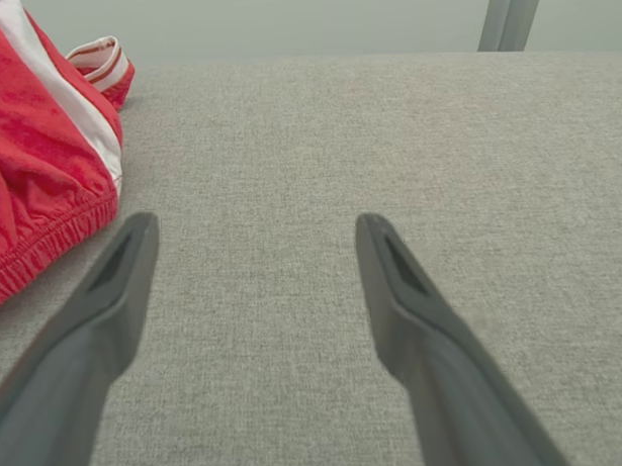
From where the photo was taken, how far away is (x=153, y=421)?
0.574ft

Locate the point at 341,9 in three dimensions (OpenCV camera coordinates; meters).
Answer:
(0.043, -0.314, 0.683)

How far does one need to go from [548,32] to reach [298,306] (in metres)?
0.71

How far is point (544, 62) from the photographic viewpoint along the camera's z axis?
420 mm

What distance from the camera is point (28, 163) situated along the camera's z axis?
0.601 ft

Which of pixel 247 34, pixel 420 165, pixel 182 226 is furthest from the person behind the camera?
pixel 247 34

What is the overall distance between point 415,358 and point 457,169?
22.3cm

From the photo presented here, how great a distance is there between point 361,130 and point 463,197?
8.1 cm

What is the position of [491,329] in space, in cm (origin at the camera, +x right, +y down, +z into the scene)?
(7.1, 3.8, 21.0)

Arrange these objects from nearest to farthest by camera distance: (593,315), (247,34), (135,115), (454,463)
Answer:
(454,463) < (593,315) < (135,115) < (247,34)

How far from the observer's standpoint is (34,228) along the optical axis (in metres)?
0.19

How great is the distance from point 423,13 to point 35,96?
2.061ft

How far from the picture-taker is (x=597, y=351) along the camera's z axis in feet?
0.67

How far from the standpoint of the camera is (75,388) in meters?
0.07

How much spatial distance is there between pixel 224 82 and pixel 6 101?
0.685ft

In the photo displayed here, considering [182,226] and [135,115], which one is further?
[135,115]

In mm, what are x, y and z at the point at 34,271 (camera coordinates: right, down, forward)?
(-113, 16, 190)

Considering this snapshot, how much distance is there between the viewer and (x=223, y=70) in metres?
0.40

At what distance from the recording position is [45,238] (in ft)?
0.63

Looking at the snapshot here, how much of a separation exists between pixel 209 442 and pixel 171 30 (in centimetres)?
64.3

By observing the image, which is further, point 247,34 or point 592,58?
point 247,34

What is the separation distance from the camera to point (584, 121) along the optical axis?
0.33 metres
